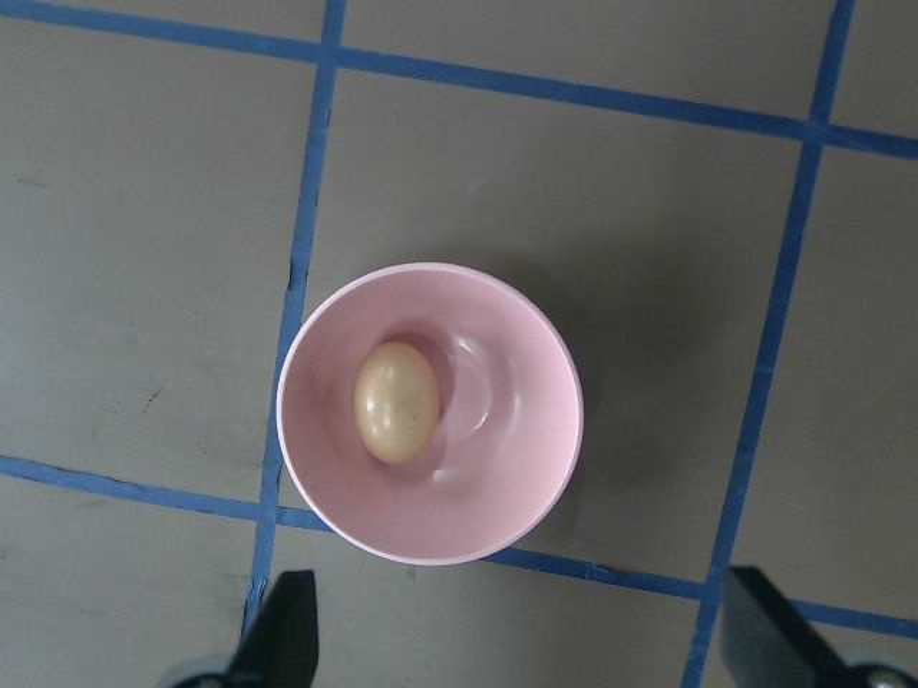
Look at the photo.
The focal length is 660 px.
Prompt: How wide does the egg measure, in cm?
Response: 4 cm.

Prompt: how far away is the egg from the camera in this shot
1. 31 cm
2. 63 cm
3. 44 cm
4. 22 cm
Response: 1. 31 cm

